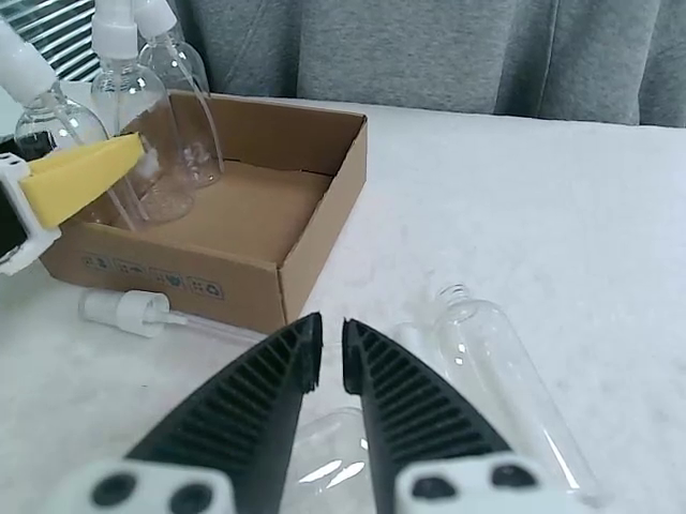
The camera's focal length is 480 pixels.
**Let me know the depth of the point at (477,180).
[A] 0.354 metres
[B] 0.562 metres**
[A]

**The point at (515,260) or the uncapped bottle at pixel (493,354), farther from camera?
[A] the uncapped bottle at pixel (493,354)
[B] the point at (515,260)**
[B]

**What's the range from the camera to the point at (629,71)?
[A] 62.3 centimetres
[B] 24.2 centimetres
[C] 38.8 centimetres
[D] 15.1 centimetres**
[C]

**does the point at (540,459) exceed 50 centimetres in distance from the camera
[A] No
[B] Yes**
[A]

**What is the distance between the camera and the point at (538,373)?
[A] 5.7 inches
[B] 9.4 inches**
[B]

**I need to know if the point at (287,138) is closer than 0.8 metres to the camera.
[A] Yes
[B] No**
[A]

